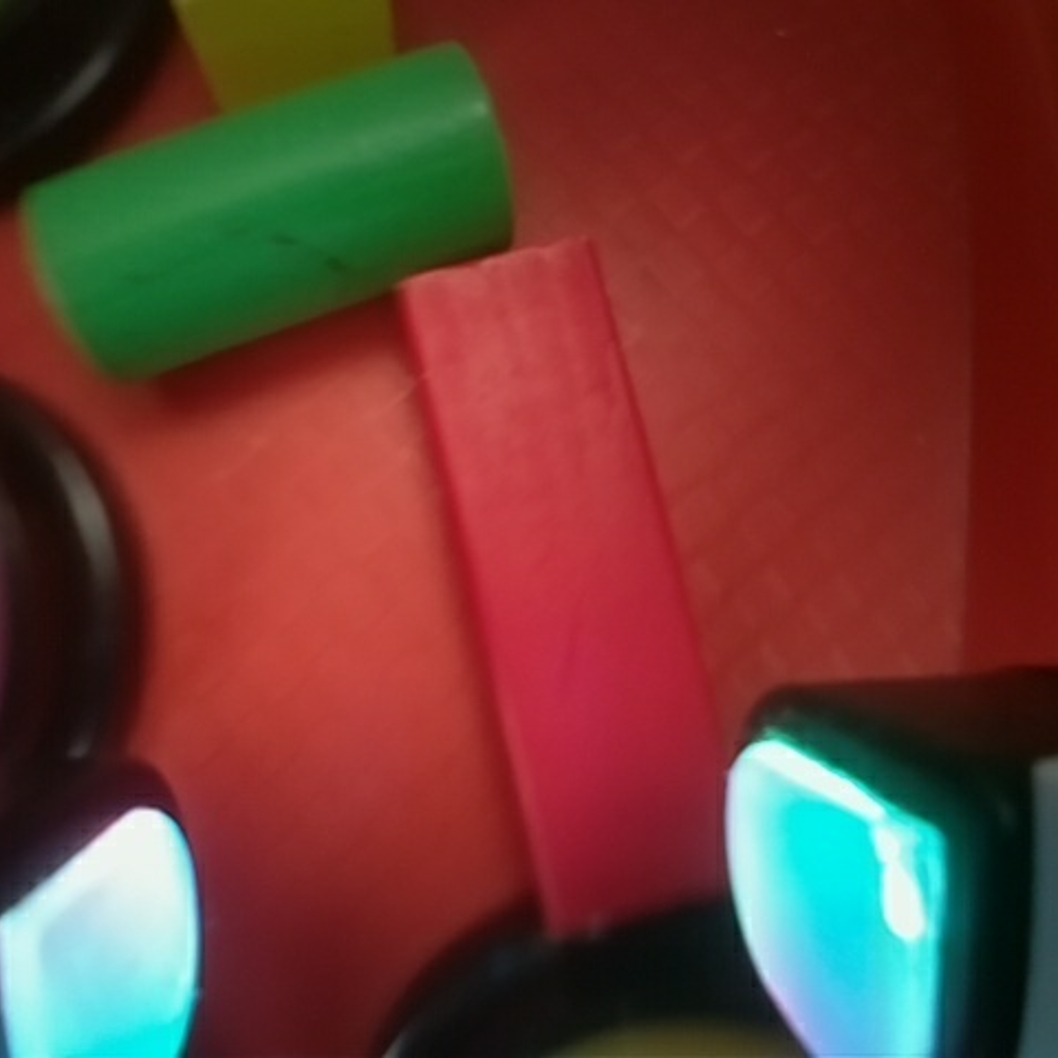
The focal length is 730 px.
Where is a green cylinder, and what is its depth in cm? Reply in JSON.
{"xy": [276, 210], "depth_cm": 9.4}
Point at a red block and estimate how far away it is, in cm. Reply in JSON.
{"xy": [560, 618], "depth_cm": 9.8}
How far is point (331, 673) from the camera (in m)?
0.111
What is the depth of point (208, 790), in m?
0.108
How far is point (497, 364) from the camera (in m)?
0.101
